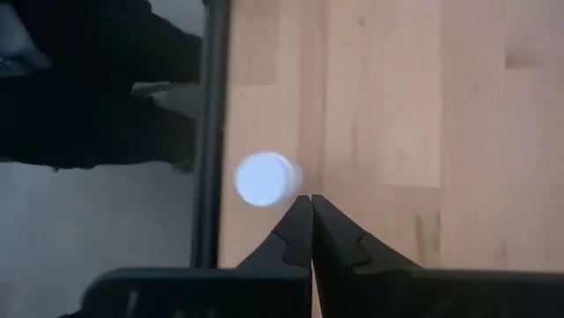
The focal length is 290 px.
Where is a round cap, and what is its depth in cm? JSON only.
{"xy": [263, 179], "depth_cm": 18.7}
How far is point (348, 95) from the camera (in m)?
0.25
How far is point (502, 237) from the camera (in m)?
0.21
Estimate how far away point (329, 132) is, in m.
0.25
